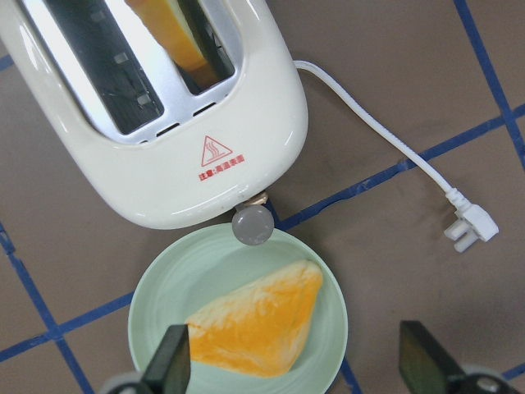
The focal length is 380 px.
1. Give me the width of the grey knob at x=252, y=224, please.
24mm
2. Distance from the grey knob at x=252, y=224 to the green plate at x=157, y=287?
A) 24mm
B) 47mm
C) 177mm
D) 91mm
C
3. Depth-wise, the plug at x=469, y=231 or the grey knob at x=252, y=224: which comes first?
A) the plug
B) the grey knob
B
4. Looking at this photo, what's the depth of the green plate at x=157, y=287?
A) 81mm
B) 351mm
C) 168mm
B
